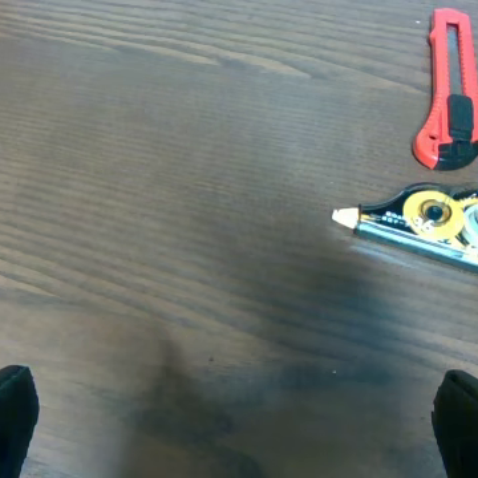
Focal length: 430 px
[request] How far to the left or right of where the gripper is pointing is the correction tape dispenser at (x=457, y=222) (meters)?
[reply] 0.116 to the right
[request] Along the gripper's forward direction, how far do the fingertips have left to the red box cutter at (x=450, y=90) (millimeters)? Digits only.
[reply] 228
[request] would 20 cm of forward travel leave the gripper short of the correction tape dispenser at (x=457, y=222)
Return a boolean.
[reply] False
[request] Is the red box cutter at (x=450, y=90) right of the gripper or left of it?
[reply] right
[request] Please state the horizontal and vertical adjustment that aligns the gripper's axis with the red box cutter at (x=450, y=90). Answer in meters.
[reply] 0.143 to the right, 0.036 up
